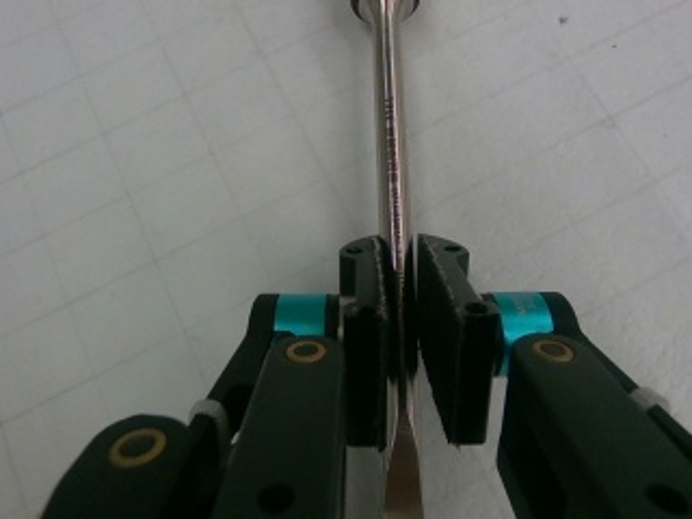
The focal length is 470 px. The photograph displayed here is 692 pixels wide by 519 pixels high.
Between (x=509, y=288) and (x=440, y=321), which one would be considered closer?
(x=440, y=321)

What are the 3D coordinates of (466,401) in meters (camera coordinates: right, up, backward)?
(0.019, -0.022, -0.073)

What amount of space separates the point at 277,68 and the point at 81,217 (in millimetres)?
64

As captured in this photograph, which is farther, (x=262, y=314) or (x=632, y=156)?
(x=632, y=156)

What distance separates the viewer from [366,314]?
0.071 m

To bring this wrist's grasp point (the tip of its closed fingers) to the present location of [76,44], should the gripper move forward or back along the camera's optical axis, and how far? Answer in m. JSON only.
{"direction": "forward", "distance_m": 0.019}

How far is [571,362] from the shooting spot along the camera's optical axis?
6.4 centimetres

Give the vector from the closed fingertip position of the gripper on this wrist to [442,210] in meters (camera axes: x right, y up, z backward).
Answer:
(0.014, 0.018, -0.003)

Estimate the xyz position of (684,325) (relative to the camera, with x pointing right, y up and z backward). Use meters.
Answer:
(0.078, -0.015, -0.107)

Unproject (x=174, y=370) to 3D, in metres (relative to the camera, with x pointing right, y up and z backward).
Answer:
(-0.040, -0.026, -0.111)

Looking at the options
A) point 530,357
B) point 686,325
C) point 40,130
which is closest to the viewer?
point 530,357

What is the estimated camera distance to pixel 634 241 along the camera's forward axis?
0.365 feet

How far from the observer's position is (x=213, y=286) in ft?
0.376

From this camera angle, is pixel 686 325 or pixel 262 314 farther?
pixel 686 325

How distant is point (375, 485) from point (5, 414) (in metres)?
0.089

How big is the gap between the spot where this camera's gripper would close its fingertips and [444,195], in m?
0.027

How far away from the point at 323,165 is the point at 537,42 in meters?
0.066

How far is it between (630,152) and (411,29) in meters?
0.065

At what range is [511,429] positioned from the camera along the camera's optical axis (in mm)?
68

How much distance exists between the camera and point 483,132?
119 mm

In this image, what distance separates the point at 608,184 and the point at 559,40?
4.2 cm

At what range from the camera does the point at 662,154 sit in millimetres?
115

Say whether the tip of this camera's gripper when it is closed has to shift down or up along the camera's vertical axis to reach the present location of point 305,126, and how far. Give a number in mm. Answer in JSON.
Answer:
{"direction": "up", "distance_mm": 41}

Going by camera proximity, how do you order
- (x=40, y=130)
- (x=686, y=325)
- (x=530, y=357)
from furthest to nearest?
(x=40, y=130) → (x=686, y=325) → (x=530, y=357)

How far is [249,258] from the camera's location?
116 mm

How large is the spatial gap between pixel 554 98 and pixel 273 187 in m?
0.076

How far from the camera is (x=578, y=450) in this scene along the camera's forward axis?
50 millimetres
